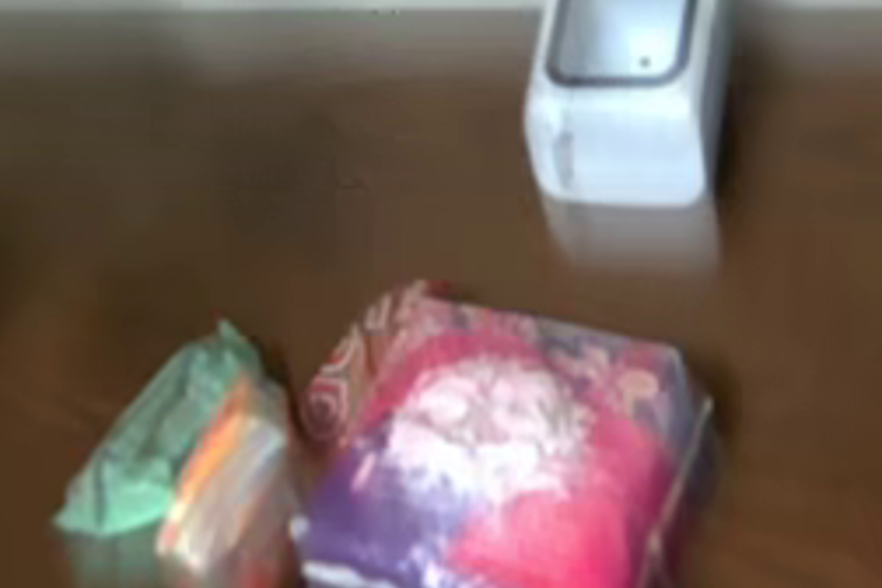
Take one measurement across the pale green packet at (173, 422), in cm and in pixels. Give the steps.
Real size ≈ 11.2 cm
Edges: (92, 534), (239, 334)
Size in pixels = sqrt((239 - 92)^2 + (534 - 334)^2) = 248 px
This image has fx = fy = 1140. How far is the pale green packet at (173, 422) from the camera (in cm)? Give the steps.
Depth = focal length * real size / size in pixels = 1140 * 11.2 / 248 = 51.5 cm
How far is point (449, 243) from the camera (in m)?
0.601
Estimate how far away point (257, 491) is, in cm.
46.6
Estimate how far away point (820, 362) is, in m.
0.480
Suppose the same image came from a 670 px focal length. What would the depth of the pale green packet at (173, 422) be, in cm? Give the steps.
Depth = focal length * real size / size in pixels = 670 * 11.2 / 248 = 30.3 cm
